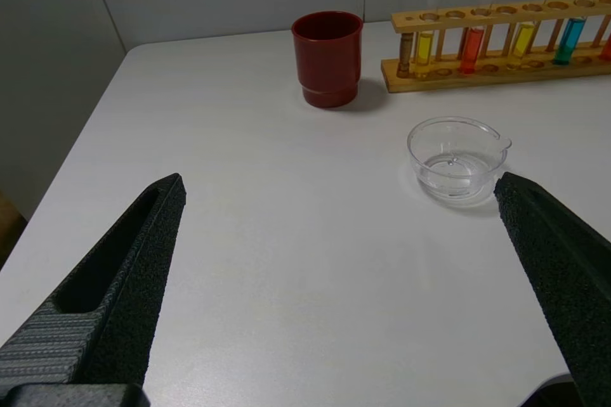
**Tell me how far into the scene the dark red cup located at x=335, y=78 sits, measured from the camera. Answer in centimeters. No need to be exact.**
47 centimeters

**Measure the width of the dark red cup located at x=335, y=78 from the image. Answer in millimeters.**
73 millimeters

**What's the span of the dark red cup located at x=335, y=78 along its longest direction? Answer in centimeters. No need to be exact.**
11 centimeters

